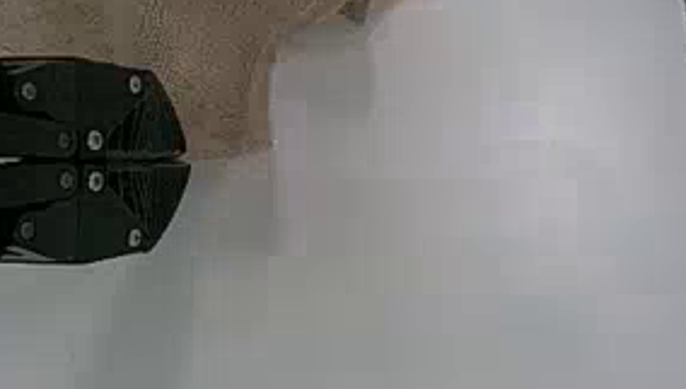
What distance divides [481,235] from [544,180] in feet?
0.187

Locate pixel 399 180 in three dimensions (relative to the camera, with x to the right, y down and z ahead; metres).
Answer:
(0.028, -0.007, 0.257)

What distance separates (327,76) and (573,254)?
0.159 metres

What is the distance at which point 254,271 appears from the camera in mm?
220

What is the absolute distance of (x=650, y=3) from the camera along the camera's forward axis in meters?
0.382

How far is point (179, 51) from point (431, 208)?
5.33 inches

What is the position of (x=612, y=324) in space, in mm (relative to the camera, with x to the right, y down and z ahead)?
(137, 66, 266)

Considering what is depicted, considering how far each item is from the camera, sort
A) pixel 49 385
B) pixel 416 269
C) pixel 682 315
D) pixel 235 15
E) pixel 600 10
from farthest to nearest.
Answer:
1. pixel 600 10
2. pixel 682 315
3. pixel 416 269
4. pixel 235 15
5. pixel 49 385

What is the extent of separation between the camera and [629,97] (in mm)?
334

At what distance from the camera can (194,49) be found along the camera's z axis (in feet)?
0.710

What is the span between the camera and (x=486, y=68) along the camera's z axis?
0.992ft

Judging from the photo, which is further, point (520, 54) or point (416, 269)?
point (520, 54)

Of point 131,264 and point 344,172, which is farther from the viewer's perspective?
point 344,172

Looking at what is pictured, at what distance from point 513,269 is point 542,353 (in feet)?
0.133

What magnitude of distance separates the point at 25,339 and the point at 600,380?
9.65 inches

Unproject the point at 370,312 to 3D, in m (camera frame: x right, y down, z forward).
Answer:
(0.012, 0.051, 0.229)

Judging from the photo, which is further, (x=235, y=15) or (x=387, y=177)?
(x=387, y=177)

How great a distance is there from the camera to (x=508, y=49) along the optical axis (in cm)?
31.4

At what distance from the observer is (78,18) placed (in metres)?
0.230

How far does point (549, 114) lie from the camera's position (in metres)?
0.305

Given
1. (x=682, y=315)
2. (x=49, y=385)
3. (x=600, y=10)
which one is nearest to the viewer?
(x=49, y=385)

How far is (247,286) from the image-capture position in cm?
21.7

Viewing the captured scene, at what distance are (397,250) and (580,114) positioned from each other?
0.158 m
